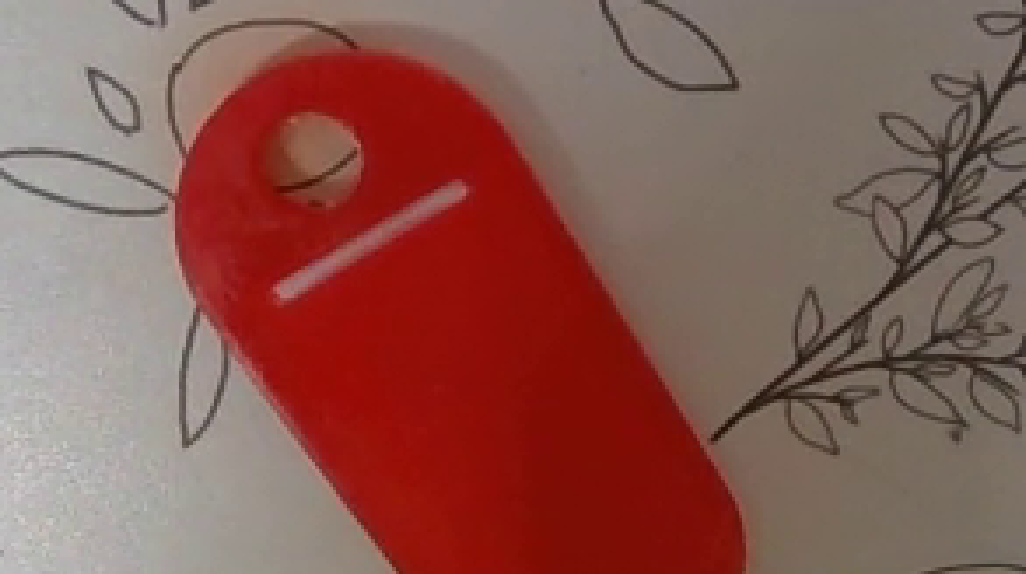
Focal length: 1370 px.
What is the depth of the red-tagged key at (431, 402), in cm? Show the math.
True size ≈ 2.2 cm
Edges: (331, 477), (596, 282)
Apparent size = sqrt((596 - 331)^2 + (477 - 282)^2) = 329 px
Depth = focal length * true size / apparent size = 1370 * 2.2 / 329 = 9.2 cm
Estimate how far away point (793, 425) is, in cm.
9.3
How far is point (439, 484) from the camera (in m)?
0.09
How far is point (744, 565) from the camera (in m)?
0.09
